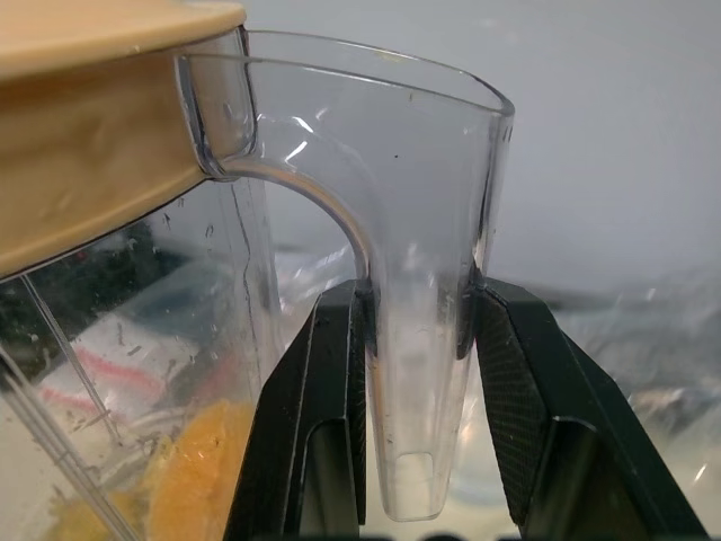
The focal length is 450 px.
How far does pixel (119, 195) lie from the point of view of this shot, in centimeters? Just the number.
7.2
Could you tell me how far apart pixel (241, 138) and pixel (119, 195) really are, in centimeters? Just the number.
2.3
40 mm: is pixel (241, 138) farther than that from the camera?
Yes
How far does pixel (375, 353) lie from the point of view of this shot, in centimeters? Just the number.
9.1
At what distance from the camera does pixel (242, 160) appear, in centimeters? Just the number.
8.3
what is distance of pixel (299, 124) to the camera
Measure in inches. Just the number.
3.2
